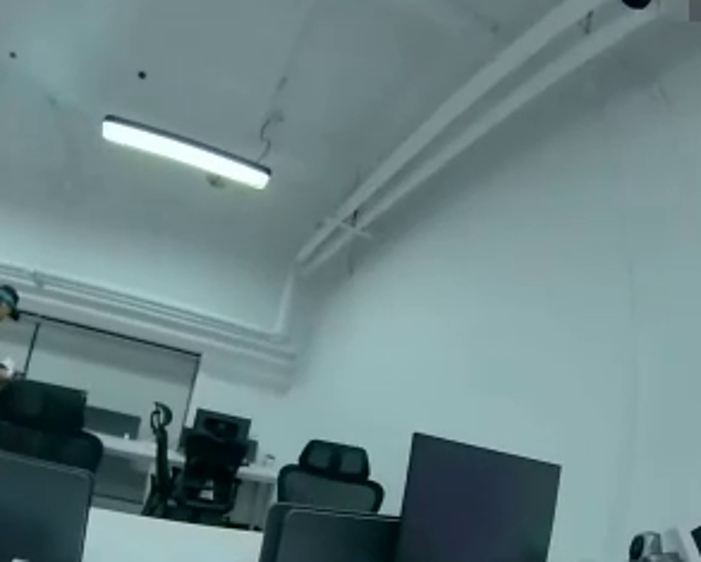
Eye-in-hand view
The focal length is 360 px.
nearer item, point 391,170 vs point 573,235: point 573,235
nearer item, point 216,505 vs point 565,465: point 565,465
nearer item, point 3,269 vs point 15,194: point 3,269
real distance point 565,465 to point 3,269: 4.13 meters
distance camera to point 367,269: 3.26 meters
